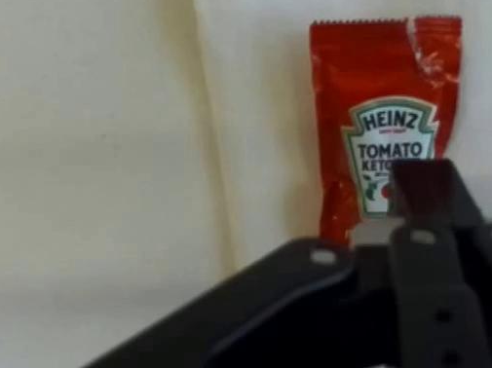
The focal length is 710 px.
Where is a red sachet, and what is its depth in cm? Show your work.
Position in the image: (377, 86)
Edge pixels: (316, 133), (453, 126)
Size in the image = sqrt((453 - 316)^2 + (133 - 126)^2) = 137 px
Real size: about 3.6 cm
Depth = focal length * real size / size in the image = 710 * 3.6 / 137 = 18.7 cm
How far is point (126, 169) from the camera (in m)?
0.201
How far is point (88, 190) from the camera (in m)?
0.204
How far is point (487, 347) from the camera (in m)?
0.092
